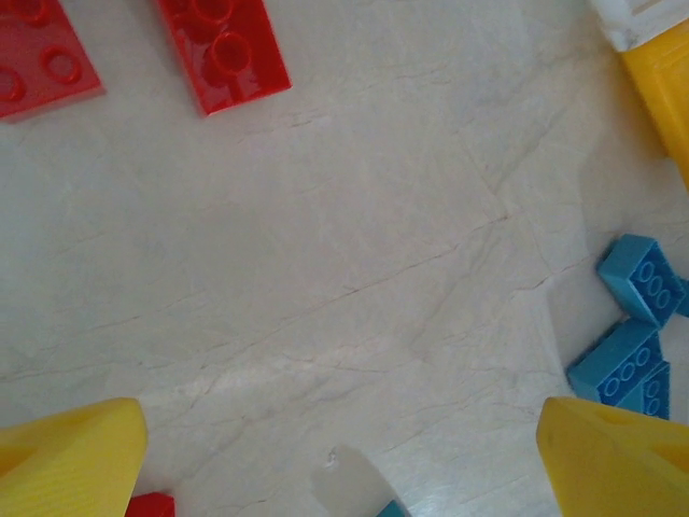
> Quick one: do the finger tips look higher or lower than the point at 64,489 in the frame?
In the frame, the finger tips appear higher than the point at 64,489.
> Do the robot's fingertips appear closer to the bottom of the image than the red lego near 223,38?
Yes.
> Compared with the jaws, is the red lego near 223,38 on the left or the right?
The red lego near 223,38? left.
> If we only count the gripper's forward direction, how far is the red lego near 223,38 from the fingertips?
8.5 centimeters in the pointing direction.
